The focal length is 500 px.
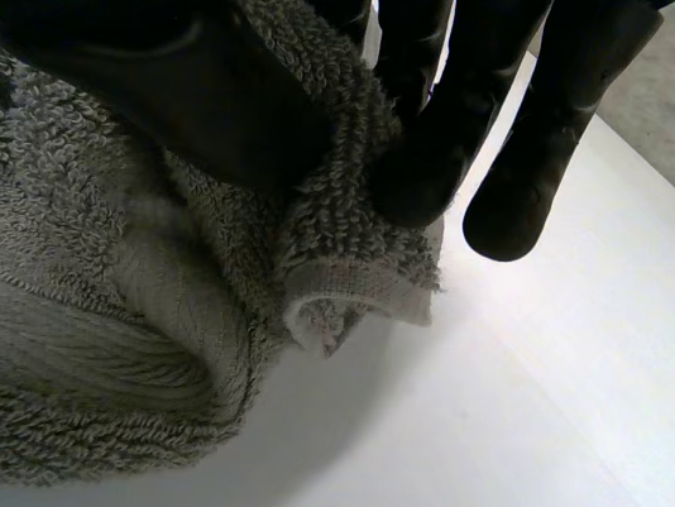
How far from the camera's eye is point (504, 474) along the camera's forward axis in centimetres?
20.2

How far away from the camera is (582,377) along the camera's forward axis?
0.838ft

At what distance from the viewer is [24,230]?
0.14 meters

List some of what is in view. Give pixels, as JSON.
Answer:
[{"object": "towel", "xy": [362, 305]}]

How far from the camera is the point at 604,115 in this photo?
2.167 ft

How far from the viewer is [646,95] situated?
62.6 cm

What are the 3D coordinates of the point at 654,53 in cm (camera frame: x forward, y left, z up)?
(61.1, -39.3, 24.8)

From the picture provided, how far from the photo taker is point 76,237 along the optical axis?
14.3 cm

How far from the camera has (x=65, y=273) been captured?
0.14 m

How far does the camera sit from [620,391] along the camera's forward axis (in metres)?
0.26
